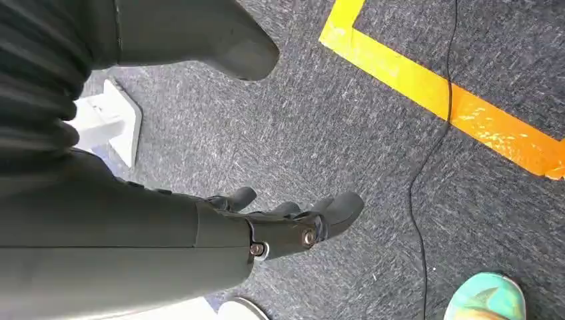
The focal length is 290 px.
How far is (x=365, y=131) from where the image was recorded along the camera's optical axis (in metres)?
0.621

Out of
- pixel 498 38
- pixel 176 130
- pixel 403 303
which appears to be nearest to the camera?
pixel 498 38

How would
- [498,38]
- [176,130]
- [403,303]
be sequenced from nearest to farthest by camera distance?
[498,38] → [403,303] → [176,130]

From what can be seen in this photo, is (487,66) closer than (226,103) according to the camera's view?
Yes

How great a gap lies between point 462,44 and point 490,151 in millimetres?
188

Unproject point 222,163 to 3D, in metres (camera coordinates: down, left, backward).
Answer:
(0.005, 0.197, -0.938)

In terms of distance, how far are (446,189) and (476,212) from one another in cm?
6.6

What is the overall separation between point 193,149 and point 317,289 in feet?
2.006

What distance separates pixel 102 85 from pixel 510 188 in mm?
1469

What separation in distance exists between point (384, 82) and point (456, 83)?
0.412 ft

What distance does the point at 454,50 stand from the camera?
48.7 cm

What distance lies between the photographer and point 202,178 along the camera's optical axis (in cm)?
102.3

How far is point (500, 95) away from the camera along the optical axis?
1.530ft

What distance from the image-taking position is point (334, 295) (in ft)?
2.621

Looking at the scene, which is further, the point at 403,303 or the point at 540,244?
the point at 403,303

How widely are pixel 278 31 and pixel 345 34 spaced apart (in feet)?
0.571

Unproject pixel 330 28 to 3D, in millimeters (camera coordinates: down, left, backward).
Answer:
(-283, -100, -606)

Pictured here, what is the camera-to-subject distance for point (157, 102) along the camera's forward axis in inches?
41.78

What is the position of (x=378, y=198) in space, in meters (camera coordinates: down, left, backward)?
(0.081, -0.214, -0.647)

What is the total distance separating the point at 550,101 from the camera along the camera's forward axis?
17.11 inches

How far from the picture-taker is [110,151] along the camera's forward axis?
4.616 ft

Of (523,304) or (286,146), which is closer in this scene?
(523,304)

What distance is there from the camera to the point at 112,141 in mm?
1319
